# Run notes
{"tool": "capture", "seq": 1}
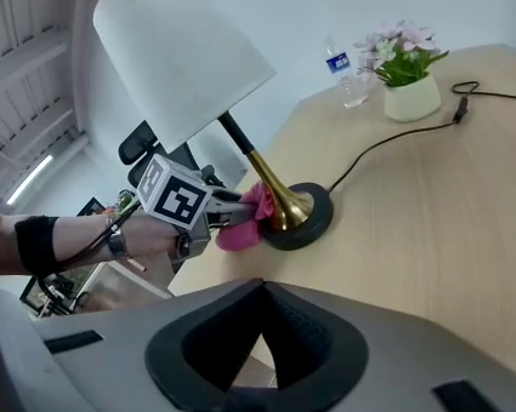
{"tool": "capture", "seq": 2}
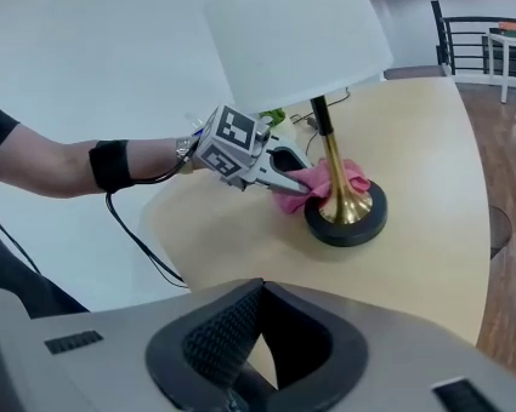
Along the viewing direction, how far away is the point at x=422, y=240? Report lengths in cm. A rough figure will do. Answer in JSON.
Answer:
{"answer_cm": 19}
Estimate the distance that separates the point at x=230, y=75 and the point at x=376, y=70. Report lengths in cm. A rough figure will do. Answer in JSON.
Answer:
{"answer_cm": 11}
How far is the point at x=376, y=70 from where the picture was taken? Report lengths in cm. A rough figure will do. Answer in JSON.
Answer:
{"answer_cm": 9}
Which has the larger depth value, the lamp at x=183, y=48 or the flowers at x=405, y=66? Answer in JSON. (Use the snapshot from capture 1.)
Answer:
{"answer": "flowers"}
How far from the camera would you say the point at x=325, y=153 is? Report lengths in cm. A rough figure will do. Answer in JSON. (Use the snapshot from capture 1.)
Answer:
{"answer_cm": 40}
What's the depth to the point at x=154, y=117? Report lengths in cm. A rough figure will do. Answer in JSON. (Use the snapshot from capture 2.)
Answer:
{"answer_cm": 71}
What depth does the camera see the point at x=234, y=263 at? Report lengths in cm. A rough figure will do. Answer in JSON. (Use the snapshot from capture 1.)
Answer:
{"answer_cm": 33}
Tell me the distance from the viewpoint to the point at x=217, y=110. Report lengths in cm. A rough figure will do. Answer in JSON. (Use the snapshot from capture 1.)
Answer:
{"answer_cm": 14}
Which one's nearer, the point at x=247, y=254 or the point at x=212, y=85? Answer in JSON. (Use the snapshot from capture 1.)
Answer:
{"answer": "point at x=212, y=85"}
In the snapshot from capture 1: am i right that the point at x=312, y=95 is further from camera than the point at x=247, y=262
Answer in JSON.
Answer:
{"answer": true}
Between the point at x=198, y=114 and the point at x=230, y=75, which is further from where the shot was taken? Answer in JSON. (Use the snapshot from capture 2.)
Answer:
{"answer": "point at x=198, y=114"}
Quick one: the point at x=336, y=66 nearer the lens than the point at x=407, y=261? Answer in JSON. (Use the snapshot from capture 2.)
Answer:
{"answer": true}
